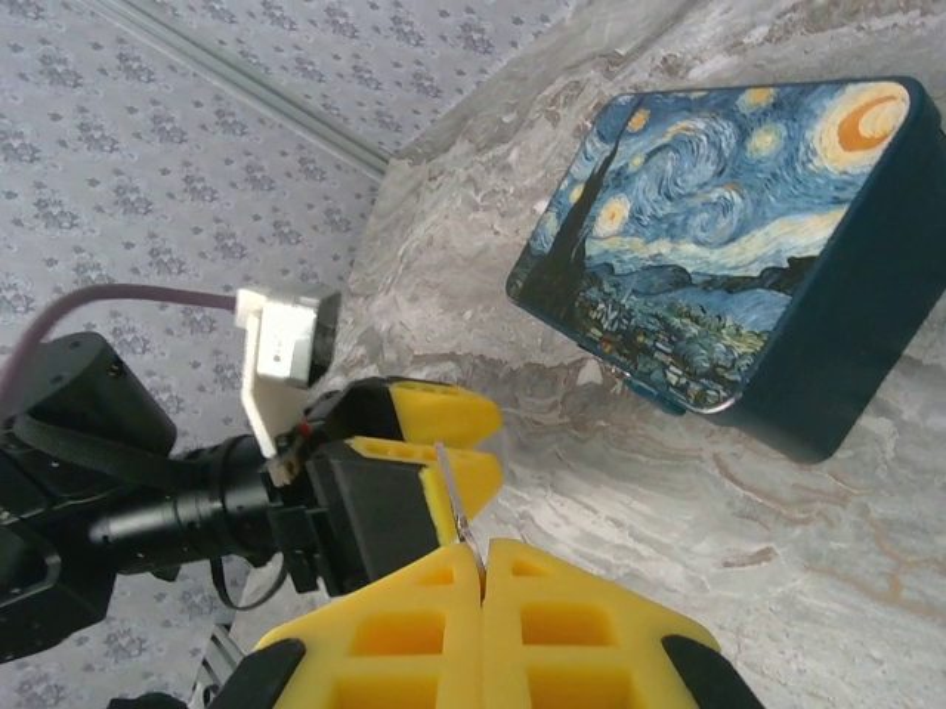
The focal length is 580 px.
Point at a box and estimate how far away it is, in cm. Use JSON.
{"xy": [736, 244], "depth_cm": 21.4}
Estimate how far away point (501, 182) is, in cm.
56.5
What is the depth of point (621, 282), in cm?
25.8
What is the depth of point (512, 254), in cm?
49.6
